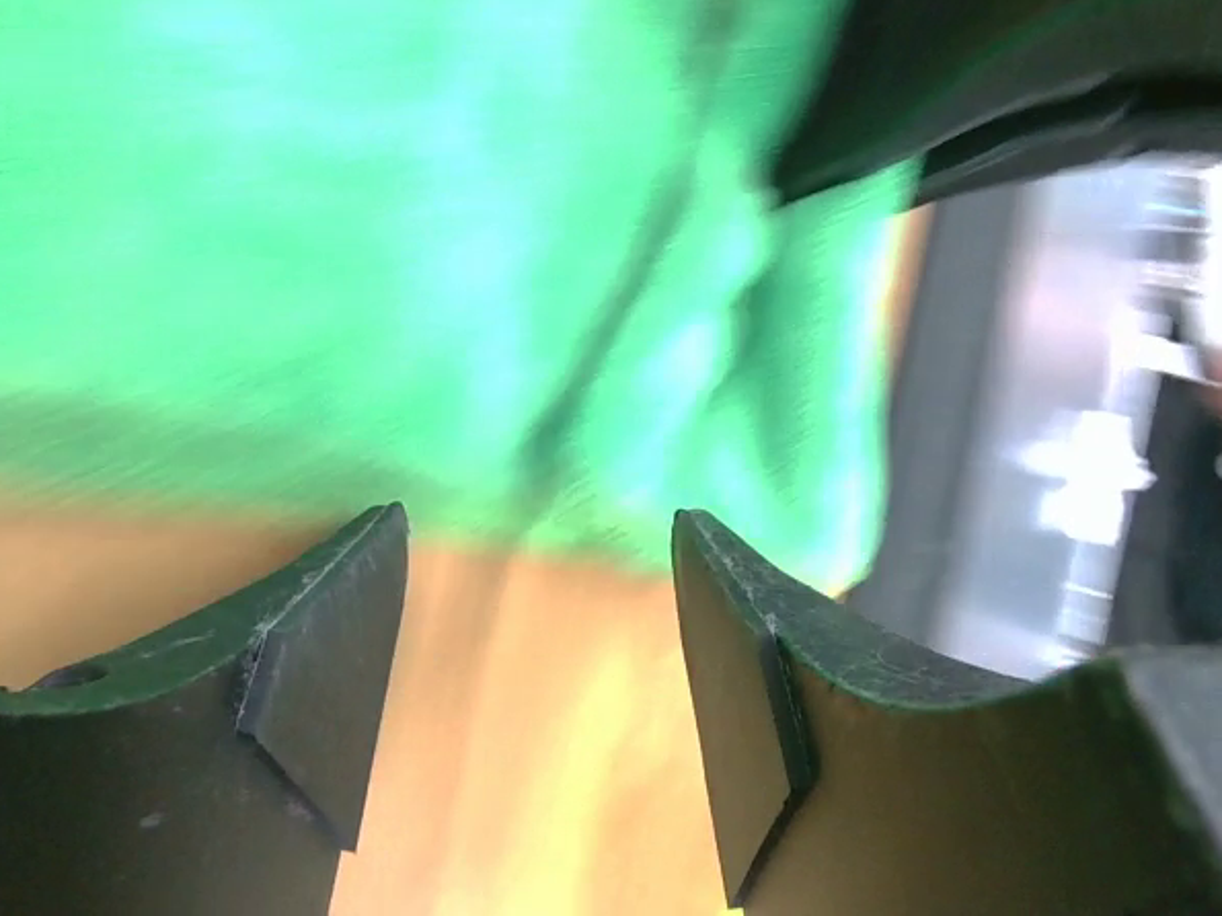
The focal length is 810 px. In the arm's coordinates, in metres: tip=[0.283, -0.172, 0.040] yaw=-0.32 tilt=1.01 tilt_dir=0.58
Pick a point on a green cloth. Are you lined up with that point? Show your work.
Green cloth: pixel (315, 226)
Going straight down, the gripper lands at: (442, 495)
Gap right in the picture ≈ -0.027 m
Gap up in the picture ≈ 0.053 m
Picture right, in the arm's axes = (cos(yaw), sin(yaw)) = (cos(-0.32), sin(-0.32)) = (0.949, -0.315)
Picture up, in the arm's axes = (-sin(yaw), cos(yaw)) = (0.315, 0.949)
Move = gap right × picture right + gap up × picture up = -0.027 × (0.949, -0.315) + 0.053 × (0.315, 0.949) = (-0.009, 0.059) m
New position = tip + move = (0.283, -0.172) + (-0.009, 0.059) = (0.274, -0.113) m
Distance to move = √((-0.009)² + 0.059²) = 0.060 m
Lined up (within 0.02 m)? 0.060 ≥ 0.02, so no
